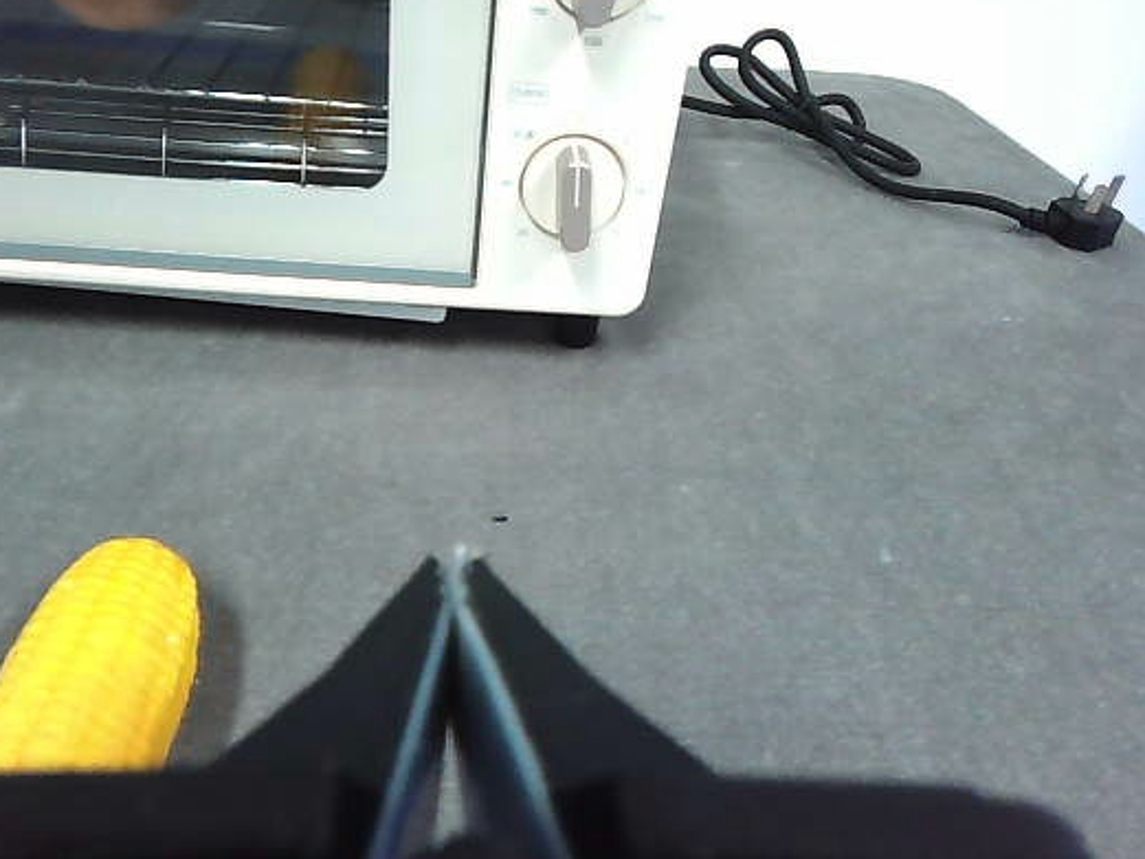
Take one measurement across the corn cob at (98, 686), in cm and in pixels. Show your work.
True size ≈ 4.1 cm
Opposite edges: (13, 642), (179, 729)
Size in pixels = √((179 − 13)² + (729 − 642)²) = 187 px
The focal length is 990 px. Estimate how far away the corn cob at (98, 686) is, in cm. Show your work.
Depth = focal length × true size ÷ size in pixels = 990 × 4.1 ÷ 187 = 21.7 cm
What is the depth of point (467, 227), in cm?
35.9
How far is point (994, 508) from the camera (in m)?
0.34
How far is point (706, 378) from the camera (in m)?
0.40
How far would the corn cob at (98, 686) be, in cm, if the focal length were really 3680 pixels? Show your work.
Depth = focal length × true size ÷ size in pixels = 3680 × 4.1 ÷ 187 = 80.7 cm
